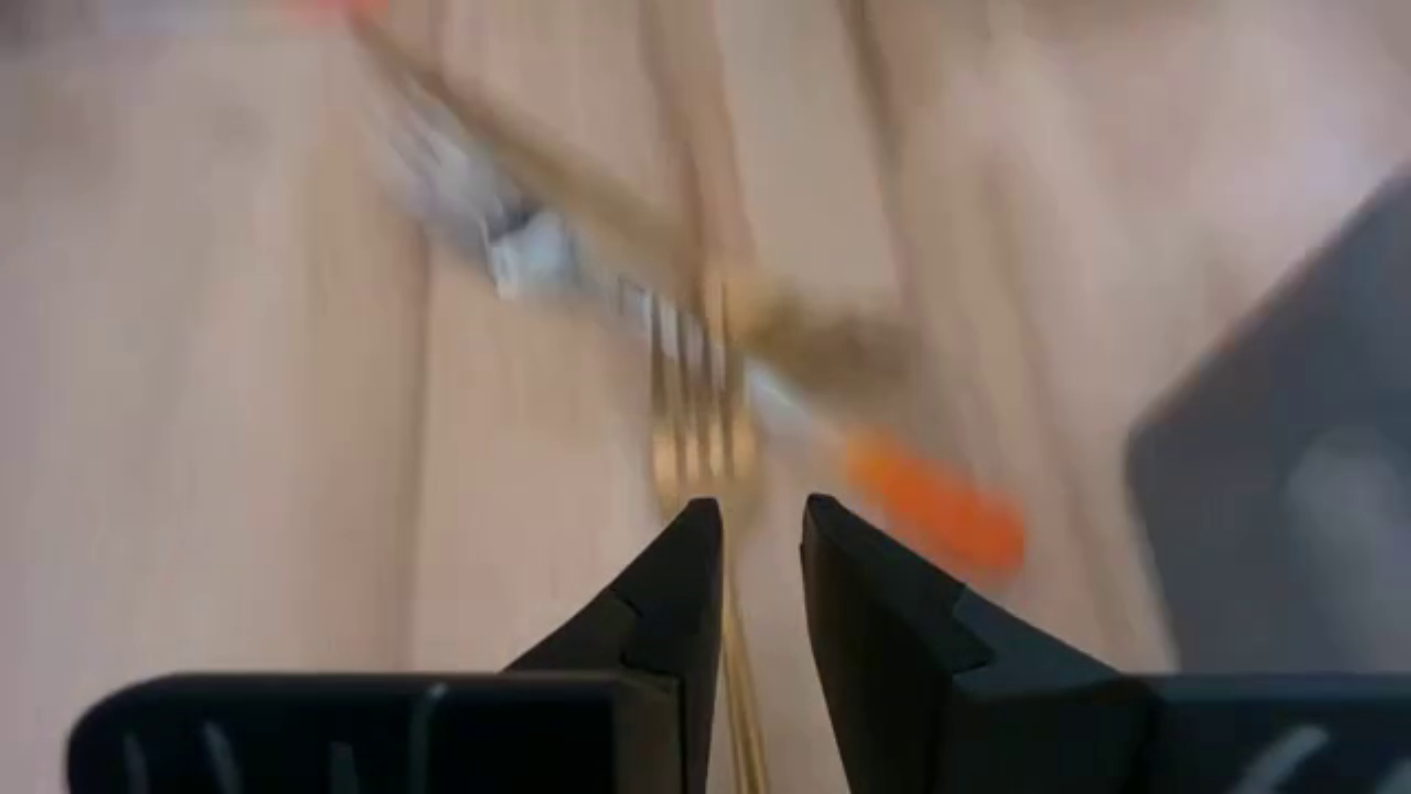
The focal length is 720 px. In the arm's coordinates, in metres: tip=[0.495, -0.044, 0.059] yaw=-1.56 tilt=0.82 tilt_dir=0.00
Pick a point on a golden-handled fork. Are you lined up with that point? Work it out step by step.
Golden-handled fork: pixel (702, 426)
Where the gripper would land if lowered vertically: (744, 599)
Gap right in the picture ≈ -0.011 m
Gap up in the picture ≈ 0.042 m
Picture right, in the arm's axes = (cos(yaw), sin(yaw)) = (cos(-1.56), sin(-1.56)) = (0.011, -1.000)
Picture up, in the arm's axes = (-sin(yaw), cos(yaw)) = (1.000, 0.011)
Move = gap right × picture right + gap up × picture up = -0.011 × (0.011, -1.000) + 0.042 × (1.000, 0.011) = (0.042, 0.011) m
Goal = tip + move = (0.495, -0.044) + (0.042, 0.011) = (0.537, -0.033) m
Distance to move = √(0.042² + 0.011²) = 0.043 m
Lined up (within 0.02 m)? 0.043 ≥ 0.02, so no
